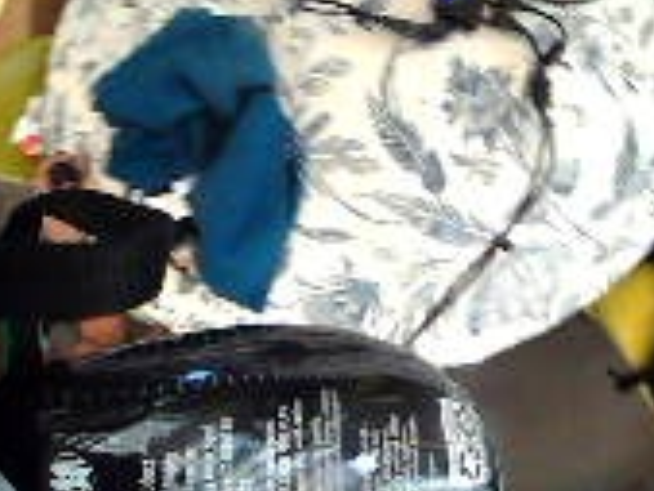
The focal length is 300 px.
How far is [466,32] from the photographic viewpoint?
0.643 ft

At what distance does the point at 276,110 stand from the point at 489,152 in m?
0.17

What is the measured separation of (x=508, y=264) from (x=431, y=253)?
0.07 metres

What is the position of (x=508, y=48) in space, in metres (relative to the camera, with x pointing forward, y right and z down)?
(0.189, 0.136, -0.165)

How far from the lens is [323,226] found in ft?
0.86

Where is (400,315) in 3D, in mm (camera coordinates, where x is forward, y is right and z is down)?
(262, 67, 63)

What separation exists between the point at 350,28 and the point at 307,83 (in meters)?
0.06

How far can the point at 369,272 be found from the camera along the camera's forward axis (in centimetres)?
26.1

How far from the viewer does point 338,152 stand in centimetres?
24.5

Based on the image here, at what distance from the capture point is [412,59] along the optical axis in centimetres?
21.3

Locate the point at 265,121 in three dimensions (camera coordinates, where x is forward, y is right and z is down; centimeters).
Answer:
(23.8, -5.1, -10.1)

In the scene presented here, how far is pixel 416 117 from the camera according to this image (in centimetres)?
22.3

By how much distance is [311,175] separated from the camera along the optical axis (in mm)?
255

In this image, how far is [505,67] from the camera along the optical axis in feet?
0.64

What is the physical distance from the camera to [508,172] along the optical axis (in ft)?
0.69

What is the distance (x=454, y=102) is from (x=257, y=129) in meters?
0.16

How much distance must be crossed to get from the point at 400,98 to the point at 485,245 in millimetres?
138

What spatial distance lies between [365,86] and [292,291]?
0.19 meters
